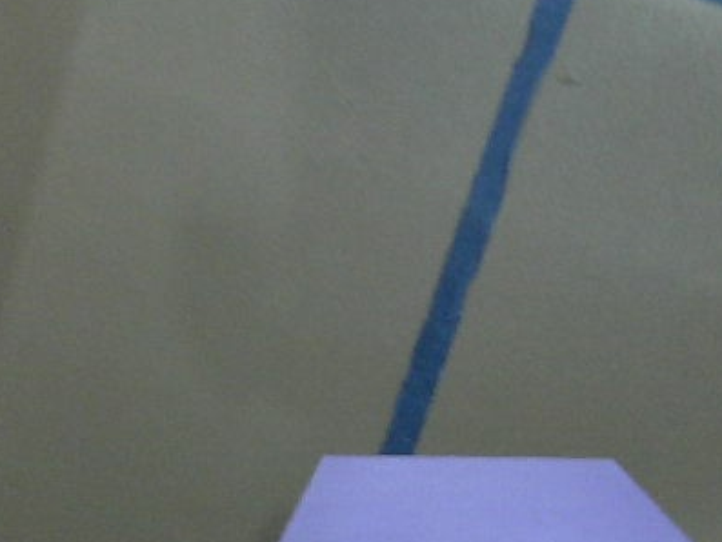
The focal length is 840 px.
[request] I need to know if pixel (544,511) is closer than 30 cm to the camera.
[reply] Yes
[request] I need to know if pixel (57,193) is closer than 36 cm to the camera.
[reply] Yes
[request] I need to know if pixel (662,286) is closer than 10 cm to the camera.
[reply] No
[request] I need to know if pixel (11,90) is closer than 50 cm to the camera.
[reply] Yes
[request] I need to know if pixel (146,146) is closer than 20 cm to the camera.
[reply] No
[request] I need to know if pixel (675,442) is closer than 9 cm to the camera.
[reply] No
